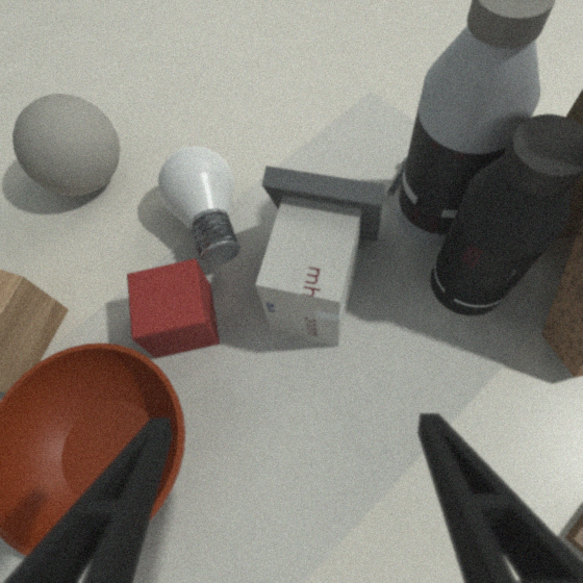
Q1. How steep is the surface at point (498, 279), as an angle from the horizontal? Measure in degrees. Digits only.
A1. 90

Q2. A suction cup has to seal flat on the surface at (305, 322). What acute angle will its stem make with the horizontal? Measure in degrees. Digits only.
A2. 0

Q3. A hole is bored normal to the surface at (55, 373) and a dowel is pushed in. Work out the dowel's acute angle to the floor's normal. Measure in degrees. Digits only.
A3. 71

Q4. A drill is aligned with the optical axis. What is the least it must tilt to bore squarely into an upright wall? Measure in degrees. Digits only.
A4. 66

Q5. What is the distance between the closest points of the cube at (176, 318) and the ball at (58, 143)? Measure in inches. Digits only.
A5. 3.4

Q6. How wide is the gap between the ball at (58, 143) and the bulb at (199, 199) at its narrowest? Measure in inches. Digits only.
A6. 1.5

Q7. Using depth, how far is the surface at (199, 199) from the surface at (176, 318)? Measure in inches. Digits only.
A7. 3.1

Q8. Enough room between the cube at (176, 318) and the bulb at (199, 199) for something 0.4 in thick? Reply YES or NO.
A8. NO

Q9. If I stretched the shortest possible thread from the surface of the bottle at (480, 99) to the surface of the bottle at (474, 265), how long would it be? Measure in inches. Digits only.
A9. 0.2

